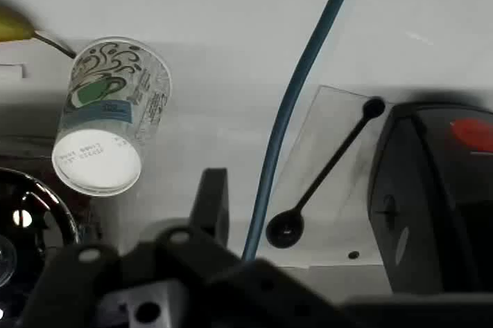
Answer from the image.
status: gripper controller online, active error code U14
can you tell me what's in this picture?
a patterned paper cup lies on a pale surface near a blue cable, a black spoon-like utensil on a clear sheet and a dark object with a red patch, with black gripper parts at the bottom.

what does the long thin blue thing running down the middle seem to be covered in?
it looks like it's covered in smooth plastic or rubber.

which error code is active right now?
the active error code is U14.

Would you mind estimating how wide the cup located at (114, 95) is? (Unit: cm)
Around 6.8cm.

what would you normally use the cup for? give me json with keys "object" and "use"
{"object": "cup", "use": "holding a drink"}

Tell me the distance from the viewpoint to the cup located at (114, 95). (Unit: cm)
Around 36.8cm.

